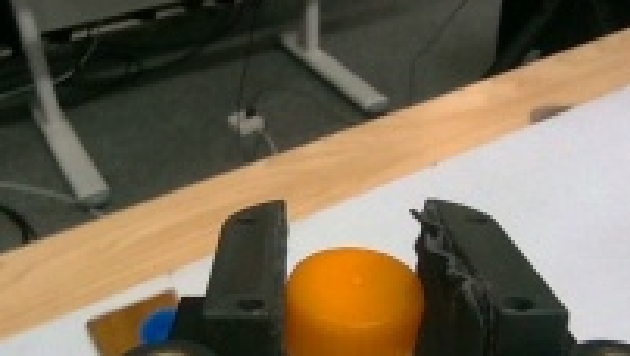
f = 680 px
**Question:** Which object, the spot at pixel <45, 17> or the spot at pixel <475, 60>, has more distance to the camera?
**Answer:** Between the spot at pixel <45, 17> and the spot at pixel <475, 60>, the one lying at greater depth is the spot at pixel <475, 60>.

